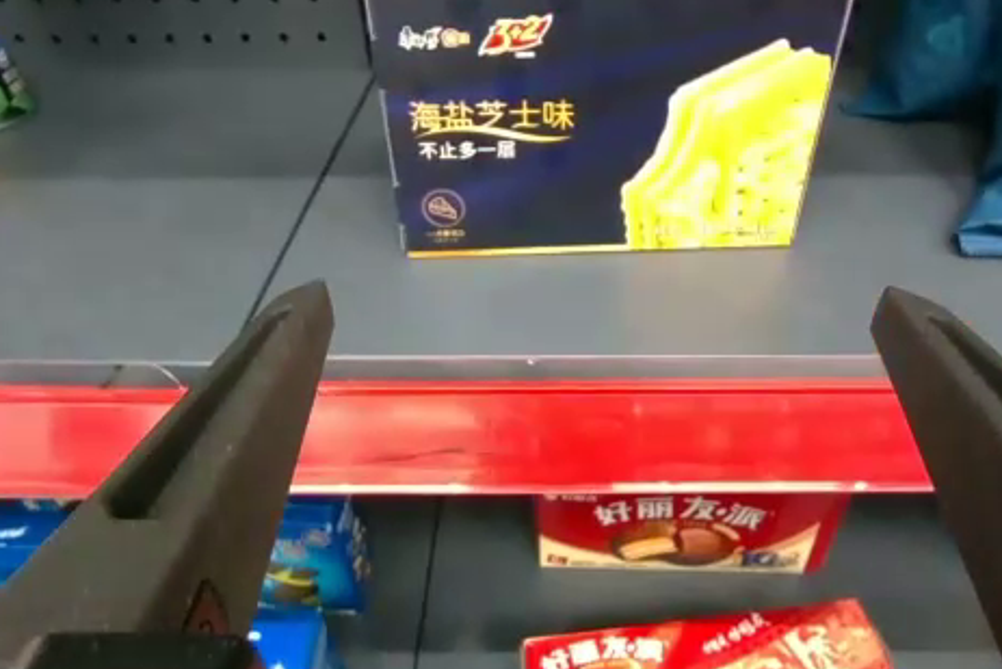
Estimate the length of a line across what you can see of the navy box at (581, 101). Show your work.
Actual span: about 17.9 cm
Opposite edges: (380, 107), (830, 94)
Span in pixels = sqrt((830 - 380)^2 + (107 - 94)^2) = 450 px
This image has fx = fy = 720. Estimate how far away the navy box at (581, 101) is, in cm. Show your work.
Depth = focal length * actual span / span in pixels = 720 * 17.9 / 450 = 28.6 cm
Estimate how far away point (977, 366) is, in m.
0.10
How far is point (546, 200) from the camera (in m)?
0.29
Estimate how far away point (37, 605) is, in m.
0.06
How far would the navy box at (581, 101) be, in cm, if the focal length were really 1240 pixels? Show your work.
Depth = focal length * actual span / span in pixels = 1240 * 17.9 / 450 = 49.3 cm
